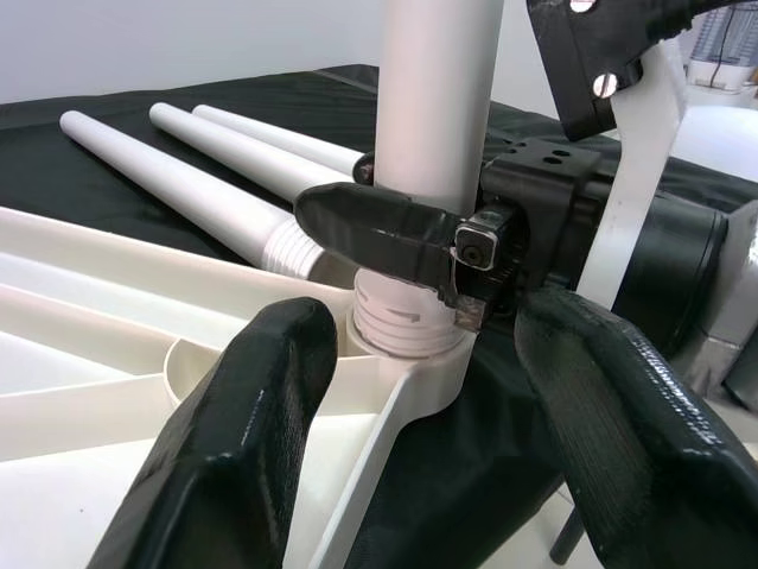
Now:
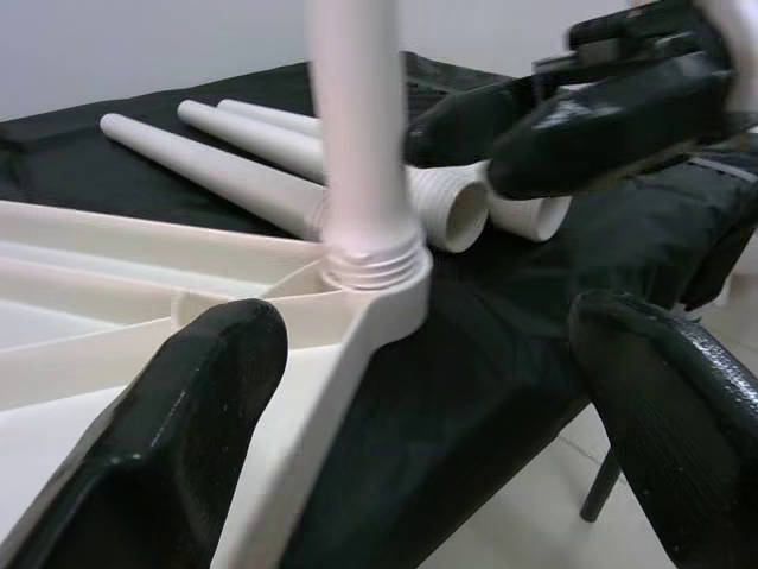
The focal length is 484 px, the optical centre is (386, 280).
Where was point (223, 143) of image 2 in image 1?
[195, 152]
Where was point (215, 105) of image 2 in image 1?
[190, 110]
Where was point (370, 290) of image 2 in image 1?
moved
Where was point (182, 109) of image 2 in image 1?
[154, 112]
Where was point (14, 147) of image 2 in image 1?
out of view
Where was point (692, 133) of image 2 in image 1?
moved
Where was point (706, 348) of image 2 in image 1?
on the gripper
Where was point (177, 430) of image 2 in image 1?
on the gripper
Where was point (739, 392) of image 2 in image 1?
on the gripper
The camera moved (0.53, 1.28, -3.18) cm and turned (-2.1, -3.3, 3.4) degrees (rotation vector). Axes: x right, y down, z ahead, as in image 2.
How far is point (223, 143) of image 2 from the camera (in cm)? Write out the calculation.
In image 1: (195, 152)
Lens distortion: small
Without the rotation = (195, 152) rotated by (2.1, 3.3, -3.4) degrees = (217, 146)
Parallax in x = 217 − 223 = -6 px, too small to triangulate
Depth by eye ≈ 45.4 cm
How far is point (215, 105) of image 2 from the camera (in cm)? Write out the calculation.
In image 1: (190, 110)
Lens distortion: small
Without the rotation = (190, 110) rotated by (2.1, 3.3, -3.4) degrees = (209, 105)
Parallax in x = 209 − 215 = -6 px, too small to triangulate
Depth by eye ≈ 59.1 cm
